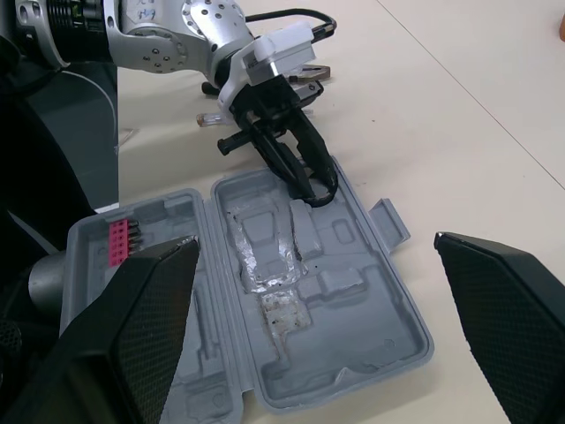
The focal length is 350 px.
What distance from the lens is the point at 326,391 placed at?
0.24 metres

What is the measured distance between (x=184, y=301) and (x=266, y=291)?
210mm

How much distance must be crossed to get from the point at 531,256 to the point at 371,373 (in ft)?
0.67

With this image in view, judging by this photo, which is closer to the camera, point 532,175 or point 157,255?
point 157,255

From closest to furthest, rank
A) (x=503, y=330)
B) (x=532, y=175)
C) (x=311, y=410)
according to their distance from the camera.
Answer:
(x=503, y=330) → (x=311, y=410) → (x=532, y=175)

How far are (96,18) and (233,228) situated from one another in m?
0.21

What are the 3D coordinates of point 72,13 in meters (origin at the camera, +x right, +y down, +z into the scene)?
(-0.176, -0.164, 0.287)

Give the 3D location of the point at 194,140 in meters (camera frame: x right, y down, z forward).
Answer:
(-0.107, -0.084, 0.414)

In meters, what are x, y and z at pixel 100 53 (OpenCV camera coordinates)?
(-0.166, -0.142, 0.311)

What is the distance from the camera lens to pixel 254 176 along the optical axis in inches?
13.78

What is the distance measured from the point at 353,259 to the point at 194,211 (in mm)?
155

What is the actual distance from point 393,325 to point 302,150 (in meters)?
0.18

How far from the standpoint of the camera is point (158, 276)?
0.239 feet

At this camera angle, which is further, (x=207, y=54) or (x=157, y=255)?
(x=207, y=54)

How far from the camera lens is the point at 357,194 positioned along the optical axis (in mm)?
357

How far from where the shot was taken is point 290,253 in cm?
31.1

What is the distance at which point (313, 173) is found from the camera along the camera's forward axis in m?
0.34

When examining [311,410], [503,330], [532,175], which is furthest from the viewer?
[532,175]

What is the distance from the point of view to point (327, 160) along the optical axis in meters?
0.33

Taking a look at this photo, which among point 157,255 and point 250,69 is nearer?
point 157,255

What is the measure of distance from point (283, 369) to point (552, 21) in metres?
0.61

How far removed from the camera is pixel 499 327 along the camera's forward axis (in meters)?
0.07

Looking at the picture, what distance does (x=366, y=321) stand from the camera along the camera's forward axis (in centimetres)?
27.3
